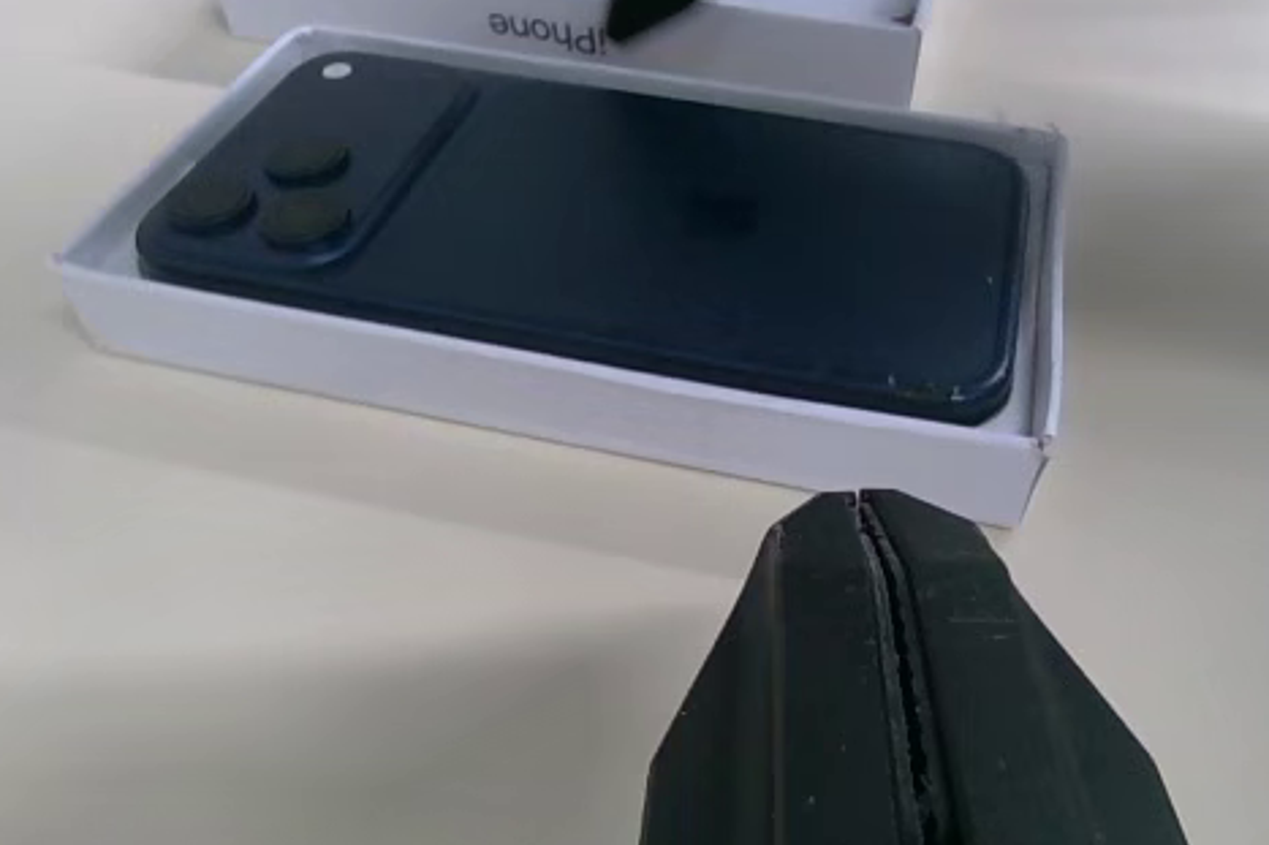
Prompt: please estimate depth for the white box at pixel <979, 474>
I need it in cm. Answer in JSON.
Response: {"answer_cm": 16.7}

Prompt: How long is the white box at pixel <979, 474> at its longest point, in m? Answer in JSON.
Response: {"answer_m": 0.169}

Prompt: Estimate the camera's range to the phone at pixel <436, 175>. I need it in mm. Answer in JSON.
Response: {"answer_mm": 198}

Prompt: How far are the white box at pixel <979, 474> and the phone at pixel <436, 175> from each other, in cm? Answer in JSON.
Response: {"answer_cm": 11.3}

